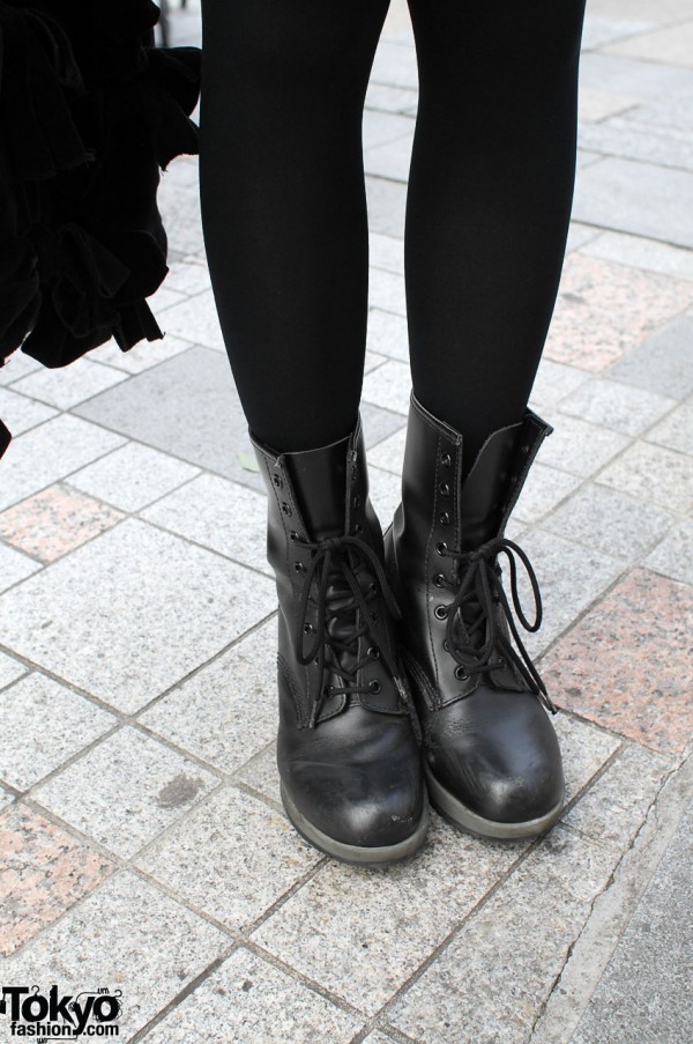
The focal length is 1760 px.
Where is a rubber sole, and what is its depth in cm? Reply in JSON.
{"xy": [356, 850], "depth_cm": 111.0}
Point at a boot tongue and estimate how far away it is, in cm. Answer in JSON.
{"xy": [487, 488], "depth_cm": 115.2}
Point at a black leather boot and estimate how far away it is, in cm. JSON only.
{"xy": [471, 630], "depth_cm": 116.5}
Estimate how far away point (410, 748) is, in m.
1.146
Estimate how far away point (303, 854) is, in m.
1.139
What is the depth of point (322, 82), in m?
1.024
